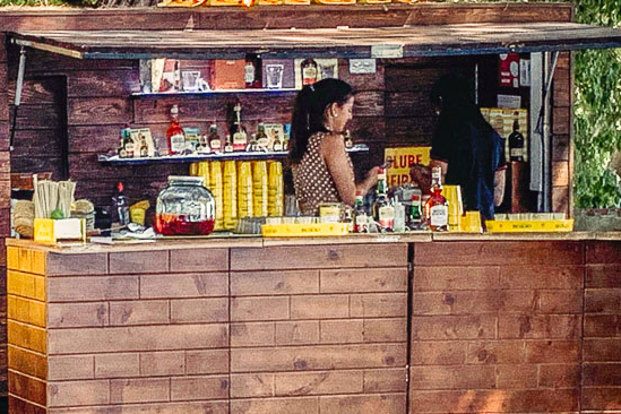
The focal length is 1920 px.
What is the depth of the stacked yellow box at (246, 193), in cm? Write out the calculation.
Opposite edges: (243, 160), (246, 217)
Actual size ≈ 37.1 cm
Size in pixels = √((246 − 243)² + (217 − 160)²) = 57 px
Distance from the camera = focal length × actual size / size in pixels = 1920 × 37.1 / 57 = 1249.7 cm
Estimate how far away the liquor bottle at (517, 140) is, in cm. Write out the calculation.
Opposite edges: (515, 119), (520, 161)
Actual size ≈ 28.4 cm
Size in pixels = √((520 − 515)² + (161 − 119)²) = 42 px
Distance from the camera = focal length × actual size / size in pixels = 1920 × 28.4 / 42 = 1298.3 cm
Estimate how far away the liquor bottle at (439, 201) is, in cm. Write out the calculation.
Opposite edges: (437, 164), (438, 231)
Actual size ≈ 34.6 cm
Size in pixels = √((438 − 437)² + (231 − 164)²) = 67 px
Distance from the camera = focal length × actual size / size in pixels = 1920 × 34.6 / 67 = 991.5 cm
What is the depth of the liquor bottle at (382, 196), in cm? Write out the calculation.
Opposite edges: (384, 167), (393, 230)
Actual size ≈ 33.5 cm
Size in pixels = √((393 − 384)² + (230 − 167)²) = 64 px
Distance from the camera = focal length × actual size / size in pixels = 1920 × 33.5 / 64 = 1005.0 cm
